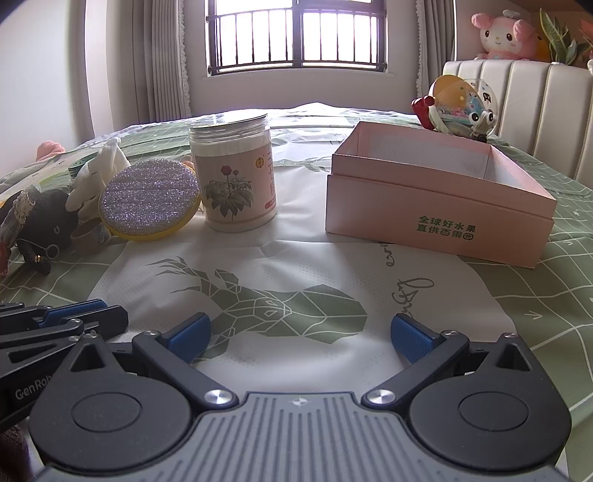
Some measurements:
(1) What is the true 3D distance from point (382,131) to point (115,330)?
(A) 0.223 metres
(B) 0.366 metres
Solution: B
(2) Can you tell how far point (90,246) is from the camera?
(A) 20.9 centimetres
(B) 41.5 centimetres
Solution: A
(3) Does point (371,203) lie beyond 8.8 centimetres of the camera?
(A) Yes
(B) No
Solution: A
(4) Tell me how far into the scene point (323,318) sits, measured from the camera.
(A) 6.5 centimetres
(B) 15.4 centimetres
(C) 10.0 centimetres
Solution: B
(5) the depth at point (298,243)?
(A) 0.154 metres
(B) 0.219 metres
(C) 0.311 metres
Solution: B
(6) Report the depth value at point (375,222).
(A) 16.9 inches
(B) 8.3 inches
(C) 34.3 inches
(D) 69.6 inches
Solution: B
